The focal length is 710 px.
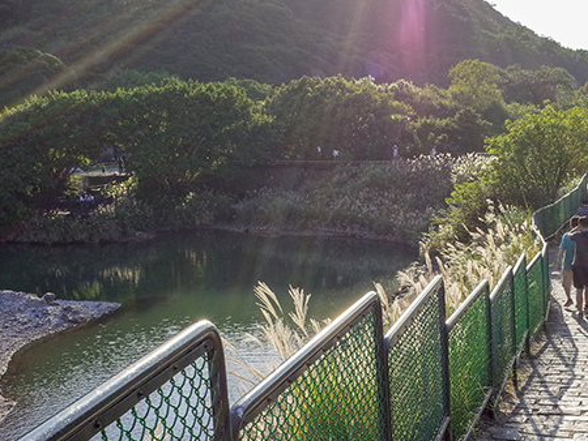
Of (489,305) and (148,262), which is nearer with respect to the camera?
(489,305)

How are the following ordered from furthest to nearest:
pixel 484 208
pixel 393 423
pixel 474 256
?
1. pixel 484 208
2. pixel 474 256
3. pixel 393 423

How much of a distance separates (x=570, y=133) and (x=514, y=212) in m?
4.72

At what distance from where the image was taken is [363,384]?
313 cm

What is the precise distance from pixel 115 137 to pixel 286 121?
416 inches

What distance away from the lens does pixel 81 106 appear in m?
40.4

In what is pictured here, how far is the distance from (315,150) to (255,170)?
4064 mm

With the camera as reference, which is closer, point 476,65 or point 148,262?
point 148,262

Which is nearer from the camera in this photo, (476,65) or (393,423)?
(393,423)

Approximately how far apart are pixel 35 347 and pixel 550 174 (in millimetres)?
15302

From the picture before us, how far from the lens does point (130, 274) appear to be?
3014 centimetres

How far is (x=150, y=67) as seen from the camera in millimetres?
75573

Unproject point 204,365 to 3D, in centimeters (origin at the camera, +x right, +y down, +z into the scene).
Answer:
(-25, 41, 200)

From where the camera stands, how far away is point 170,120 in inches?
1609

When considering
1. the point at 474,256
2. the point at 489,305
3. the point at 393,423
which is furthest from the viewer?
the point at 474,256

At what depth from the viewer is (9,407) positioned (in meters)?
15.6

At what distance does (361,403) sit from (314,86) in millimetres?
44092

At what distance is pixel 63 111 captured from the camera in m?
40.2

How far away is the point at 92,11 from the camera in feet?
258

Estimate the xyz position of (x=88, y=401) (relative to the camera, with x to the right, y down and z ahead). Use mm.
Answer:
(-416, 367, 1450)

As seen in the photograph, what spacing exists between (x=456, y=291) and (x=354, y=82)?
41.1 meters

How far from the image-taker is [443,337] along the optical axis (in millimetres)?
4462

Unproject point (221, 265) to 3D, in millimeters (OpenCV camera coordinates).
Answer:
(-3106, 1959, 30903)
